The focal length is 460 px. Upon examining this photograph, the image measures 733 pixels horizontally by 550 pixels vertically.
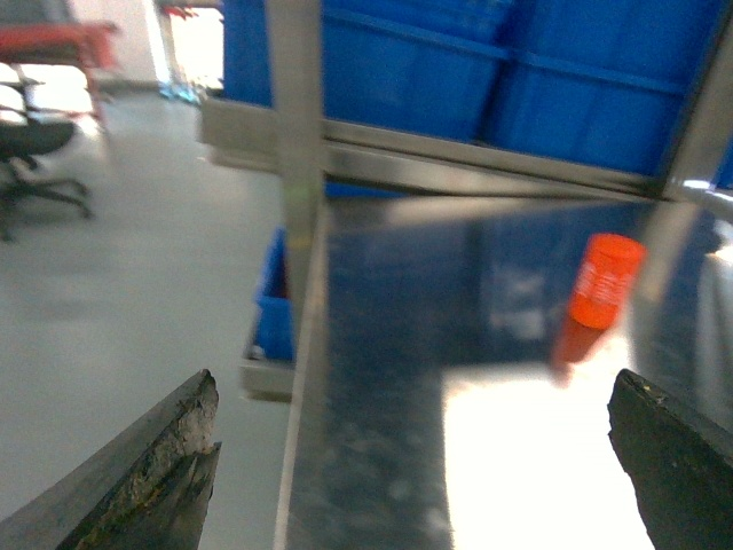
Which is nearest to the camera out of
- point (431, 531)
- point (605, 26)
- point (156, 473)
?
point (156, 473)

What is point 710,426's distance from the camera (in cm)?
7.8

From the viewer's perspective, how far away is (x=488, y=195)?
2.488ft

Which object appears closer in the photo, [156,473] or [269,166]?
[156,473]

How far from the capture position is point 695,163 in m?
0.727

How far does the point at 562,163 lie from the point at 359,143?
1.135 ft

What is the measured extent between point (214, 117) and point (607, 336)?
1.999ft

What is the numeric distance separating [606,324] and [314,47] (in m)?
0.494

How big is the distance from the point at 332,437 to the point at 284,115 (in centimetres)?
48.3

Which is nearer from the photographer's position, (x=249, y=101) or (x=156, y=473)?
(x=156, y=473)

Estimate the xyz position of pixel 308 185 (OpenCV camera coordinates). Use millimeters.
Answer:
(-101, -155, 715)

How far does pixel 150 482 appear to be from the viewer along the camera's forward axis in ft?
0.242

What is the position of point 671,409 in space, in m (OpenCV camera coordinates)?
(0.054, 0.022, 0.083)

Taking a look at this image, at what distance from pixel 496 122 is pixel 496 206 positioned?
0.207m

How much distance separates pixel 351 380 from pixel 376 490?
10.3 centimetres

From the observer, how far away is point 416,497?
0.969 ft

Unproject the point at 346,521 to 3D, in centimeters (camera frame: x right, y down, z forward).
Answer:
(-1.7, 14.4, 28.0)

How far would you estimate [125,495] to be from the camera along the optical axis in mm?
68

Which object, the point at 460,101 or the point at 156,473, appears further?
the point at 460,101

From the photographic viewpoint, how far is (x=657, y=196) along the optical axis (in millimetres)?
775

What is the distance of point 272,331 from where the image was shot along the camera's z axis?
39.39 inches

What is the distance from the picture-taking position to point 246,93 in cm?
74.8

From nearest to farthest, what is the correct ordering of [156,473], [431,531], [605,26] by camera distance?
1. [156,473]
2. [431,531]
3. [605,26]
